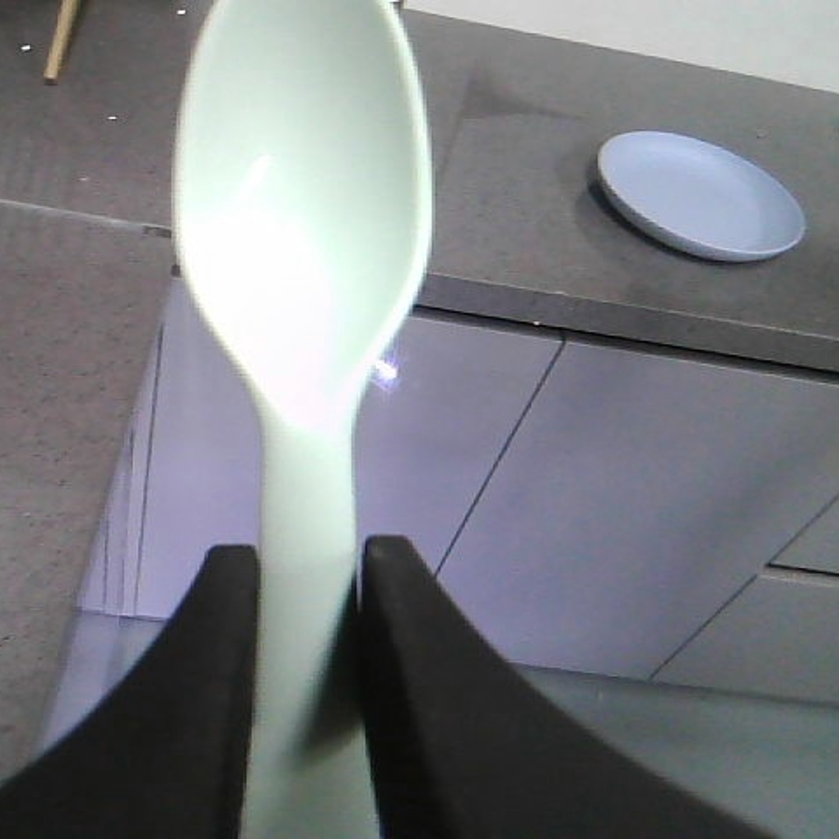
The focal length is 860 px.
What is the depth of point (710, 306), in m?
0.838
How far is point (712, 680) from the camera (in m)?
1.366
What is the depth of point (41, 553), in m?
0.535
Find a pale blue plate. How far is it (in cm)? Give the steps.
Position in the image: (701, 191)
Edge pixels: (597, 165), (804, 234)
Span in pixels = sqrt((804 - 597)**2 + (234 - 165)**2) = 218 px
True span ~ 22.7 cm
Distance from the camera = focal length * true span / span in pixels = 860 * 22.7 / 218 = 89.6 cm
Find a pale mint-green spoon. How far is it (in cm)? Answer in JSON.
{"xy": [306, 229], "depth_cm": 15.3}
